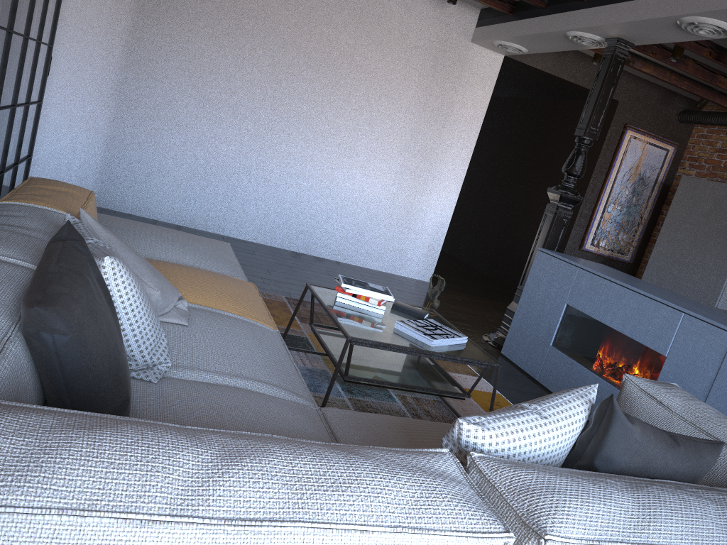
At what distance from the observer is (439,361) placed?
401cm

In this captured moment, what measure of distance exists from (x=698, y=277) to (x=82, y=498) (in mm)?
6234

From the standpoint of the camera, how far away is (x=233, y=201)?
231 inches

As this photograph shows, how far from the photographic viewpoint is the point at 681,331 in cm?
326

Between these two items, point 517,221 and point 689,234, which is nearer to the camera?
point 689,234

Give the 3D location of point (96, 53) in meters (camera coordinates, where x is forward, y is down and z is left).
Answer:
(5.18, -1.84, 2.20)

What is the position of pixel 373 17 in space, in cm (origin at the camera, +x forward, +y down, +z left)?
(578, -238, -9)

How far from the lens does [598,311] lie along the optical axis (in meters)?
3.83

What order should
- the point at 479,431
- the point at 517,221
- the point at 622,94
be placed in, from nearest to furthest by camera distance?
the point at 479,431 < the point at 622,94 < the point at 517,221

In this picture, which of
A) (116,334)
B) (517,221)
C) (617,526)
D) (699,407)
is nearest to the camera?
(617,526)

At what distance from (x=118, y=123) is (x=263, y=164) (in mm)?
1282

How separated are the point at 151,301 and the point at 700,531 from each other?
5.05ft

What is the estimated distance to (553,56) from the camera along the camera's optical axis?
644cm

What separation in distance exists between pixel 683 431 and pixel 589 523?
43.4 inches

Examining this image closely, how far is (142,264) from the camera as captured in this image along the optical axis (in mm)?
2023

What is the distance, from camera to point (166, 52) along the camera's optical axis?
17.5 ft

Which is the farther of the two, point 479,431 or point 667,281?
point 667,281

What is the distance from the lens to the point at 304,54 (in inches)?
224

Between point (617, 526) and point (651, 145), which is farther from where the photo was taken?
point (651, 145)

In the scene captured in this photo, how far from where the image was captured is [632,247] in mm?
7377

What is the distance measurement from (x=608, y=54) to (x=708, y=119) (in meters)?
2.94

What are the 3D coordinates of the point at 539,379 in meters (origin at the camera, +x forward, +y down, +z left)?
(4.20, 0.69, -1.17)

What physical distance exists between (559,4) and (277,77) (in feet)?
8.04
